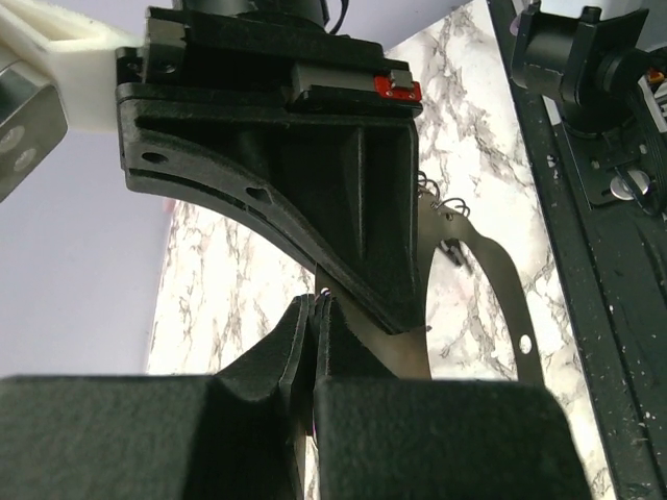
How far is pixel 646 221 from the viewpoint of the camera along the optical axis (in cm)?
36.1

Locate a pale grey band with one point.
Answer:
(498,273)

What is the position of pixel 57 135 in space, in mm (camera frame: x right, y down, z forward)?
(-94, -40, 136)

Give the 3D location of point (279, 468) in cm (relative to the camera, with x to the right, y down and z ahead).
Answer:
(-0.9, 3.3, 6.3)

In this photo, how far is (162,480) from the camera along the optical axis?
29 mm

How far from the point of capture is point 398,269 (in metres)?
0.161

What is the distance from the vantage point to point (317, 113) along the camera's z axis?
5.38 inches

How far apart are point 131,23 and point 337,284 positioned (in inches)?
27.17

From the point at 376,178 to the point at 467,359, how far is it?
313 mm

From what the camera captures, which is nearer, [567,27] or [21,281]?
[567,27]

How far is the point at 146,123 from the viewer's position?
114 millimetres

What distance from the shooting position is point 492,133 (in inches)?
19.13

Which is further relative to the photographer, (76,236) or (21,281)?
(76,236)

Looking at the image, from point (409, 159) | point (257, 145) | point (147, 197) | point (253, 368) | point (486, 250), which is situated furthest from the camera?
point (147, 197)

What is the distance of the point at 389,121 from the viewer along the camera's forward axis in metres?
0.150

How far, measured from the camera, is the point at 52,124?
131 mm

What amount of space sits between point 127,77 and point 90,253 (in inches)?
28.95

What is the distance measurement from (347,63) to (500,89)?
1.442ft
